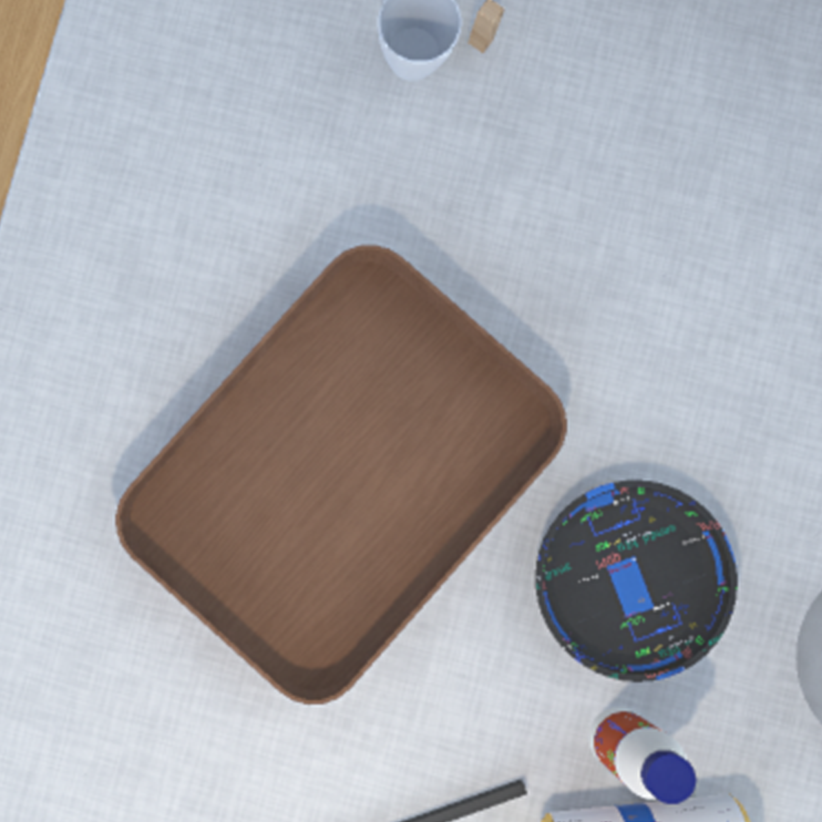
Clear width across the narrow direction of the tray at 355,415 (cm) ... 19.8
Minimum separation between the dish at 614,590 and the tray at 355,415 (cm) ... 3.1
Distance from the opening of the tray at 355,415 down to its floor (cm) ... 3.9
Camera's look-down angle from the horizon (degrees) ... 83
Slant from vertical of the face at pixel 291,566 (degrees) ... 90
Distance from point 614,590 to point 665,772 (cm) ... 15.1
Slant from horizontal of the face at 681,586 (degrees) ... 0
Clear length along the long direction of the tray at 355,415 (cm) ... 27.2
